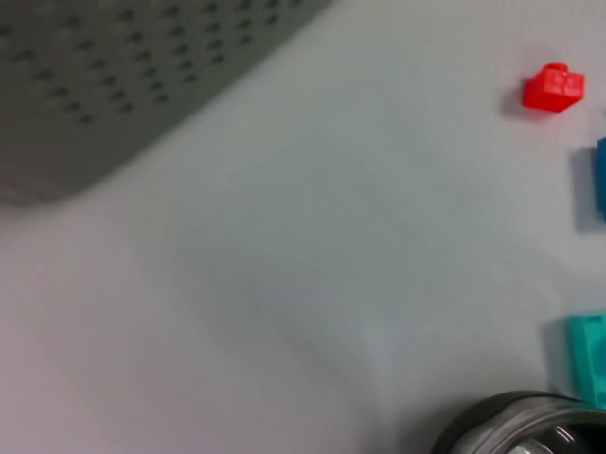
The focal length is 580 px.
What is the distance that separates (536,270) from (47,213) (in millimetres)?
176

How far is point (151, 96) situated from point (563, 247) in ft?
0.512

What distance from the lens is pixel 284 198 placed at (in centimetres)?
21.0

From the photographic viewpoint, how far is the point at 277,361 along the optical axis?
20.3cm

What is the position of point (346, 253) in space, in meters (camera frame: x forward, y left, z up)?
(0.209, -0.018, -0.008)

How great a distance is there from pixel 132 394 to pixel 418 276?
10.8 centimetres

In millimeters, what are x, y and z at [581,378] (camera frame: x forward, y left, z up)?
(207, -101, -53)

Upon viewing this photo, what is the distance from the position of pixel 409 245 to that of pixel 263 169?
60mm

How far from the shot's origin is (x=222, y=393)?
20.0cm

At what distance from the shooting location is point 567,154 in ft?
0.724

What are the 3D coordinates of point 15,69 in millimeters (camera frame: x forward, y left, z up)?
(110, 53, 31)

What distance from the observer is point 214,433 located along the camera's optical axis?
199mm

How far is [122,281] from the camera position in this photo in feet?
0.663

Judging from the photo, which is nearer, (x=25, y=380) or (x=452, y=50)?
(x=25, y=380)

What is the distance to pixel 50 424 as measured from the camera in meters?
0.195

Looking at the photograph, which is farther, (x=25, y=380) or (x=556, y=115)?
(x=556, y=115)

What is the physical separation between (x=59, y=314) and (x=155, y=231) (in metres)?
0.043

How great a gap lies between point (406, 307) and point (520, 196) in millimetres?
61

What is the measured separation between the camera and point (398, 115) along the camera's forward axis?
0.217 m

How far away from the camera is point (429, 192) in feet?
0.704
